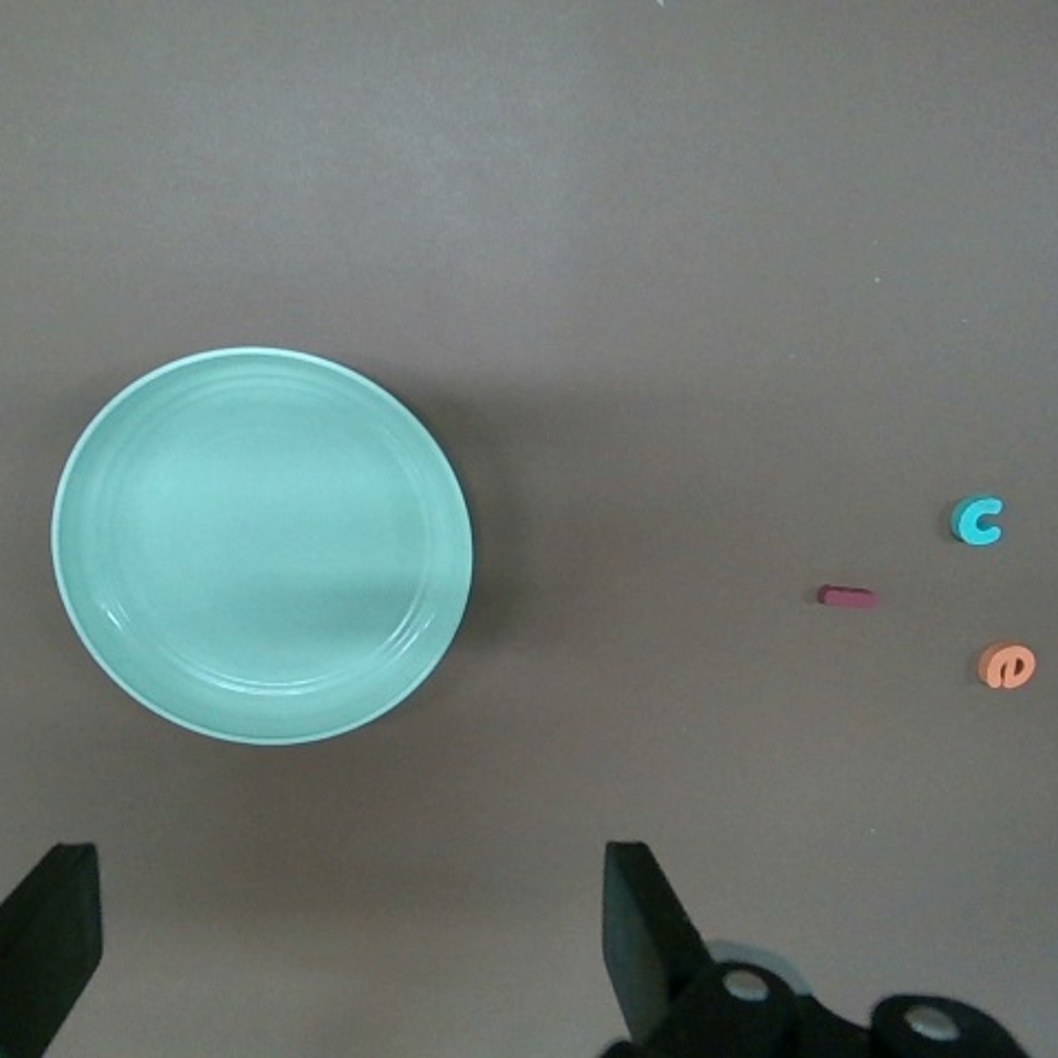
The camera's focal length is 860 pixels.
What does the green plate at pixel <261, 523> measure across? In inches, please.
About 7.8 in.
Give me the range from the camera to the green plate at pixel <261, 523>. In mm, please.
It's about 424 mm away.
